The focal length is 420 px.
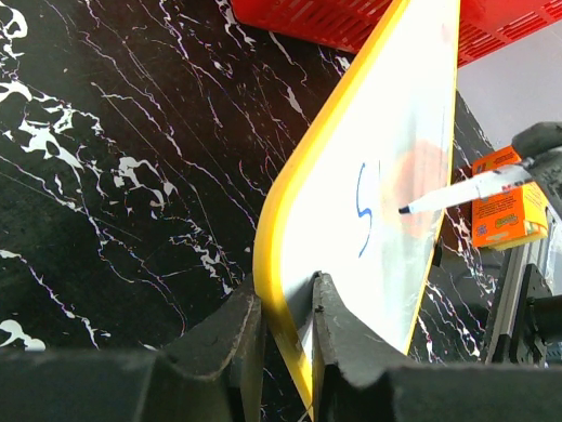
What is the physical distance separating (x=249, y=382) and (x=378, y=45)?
0.138 meters

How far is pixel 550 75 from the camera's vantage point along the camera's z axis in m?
0.669

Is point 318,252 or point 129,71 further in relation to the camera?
point 129,71

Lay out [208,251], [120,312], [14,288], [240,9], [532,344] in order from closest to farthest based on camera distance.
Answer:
[14,288], [120,312], [208,251], [240,9], [532,344]

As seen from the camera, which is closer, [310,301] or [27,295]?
[310,301]

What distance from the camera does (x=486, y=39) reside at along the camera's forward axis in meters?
0.540

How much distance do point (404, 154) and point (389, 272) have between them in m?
0.063

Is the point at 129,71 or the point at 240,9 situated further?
the point at 240,9

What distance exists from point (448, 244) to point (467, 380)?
20.63 inches

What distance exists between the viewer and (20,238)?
228 mm

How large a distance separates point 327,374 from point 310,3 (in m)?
0.393

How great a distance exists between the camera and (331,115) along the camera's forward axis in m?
0.137

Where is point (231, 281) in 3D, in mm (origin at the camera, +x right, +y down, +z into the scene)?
(-36, 51, 303)

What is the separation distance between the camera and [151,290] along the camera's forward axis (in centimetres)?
26.3

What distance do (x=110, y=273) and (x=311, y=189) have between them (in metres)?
0.173

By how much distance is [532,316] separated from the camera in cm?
56.8

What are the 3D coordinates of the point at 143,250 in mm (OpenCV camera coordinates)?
(-87, 25, 269)

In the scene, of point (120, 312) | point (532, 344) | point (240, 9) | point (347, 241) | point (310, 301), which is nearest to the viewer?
point (310, 301)

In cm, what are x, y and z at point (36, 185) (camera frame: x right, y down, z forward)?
(-13.9, -1.4, 24.2)

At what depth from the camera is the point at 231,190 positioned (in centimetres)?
33.0

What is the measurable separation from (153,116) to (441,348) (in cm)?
36.1

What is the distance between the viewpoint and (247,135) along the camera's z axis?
36.1cm

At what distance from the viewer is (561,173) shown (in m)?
0.155
